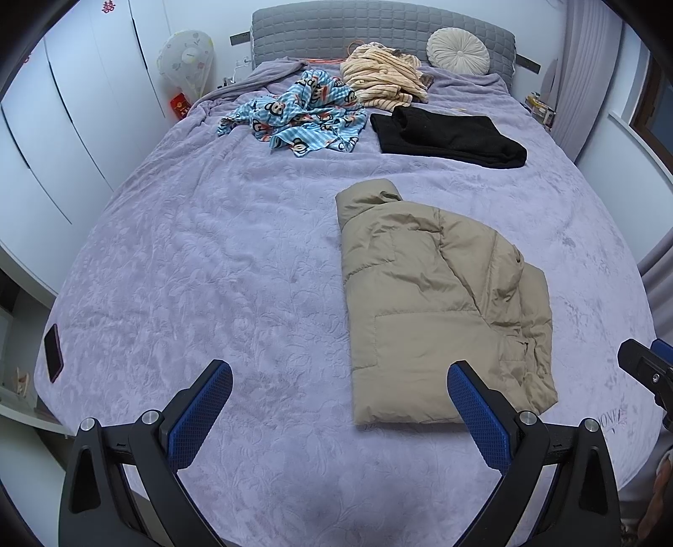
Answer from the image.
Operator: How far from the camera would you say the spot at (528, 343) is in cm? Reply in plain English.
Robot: I'd say 28.4 centimeters.
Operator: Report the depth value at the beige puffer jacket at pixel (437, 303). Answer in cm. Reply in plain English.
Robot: The depth is 28.6 centimeters.
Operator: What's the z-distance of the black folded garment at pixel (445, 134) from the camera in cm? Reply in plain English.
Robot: I'd estimate 61.8 centimeters.
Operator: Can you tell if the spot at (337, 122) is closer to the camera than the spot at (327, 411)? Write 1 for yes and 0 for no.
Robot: 0
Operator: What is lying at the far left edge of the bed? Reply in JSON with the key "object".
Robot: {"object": "smartphone"}
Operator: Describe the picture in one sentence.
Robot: Two dark gripper arms with blue pads reach over a bed with a pale purple cover, where a partly folded beige padded jacket lies in front of other clothes and a round cushion.
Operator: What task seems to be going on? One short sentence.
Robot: A robot seems to be folding clothes on a bed.
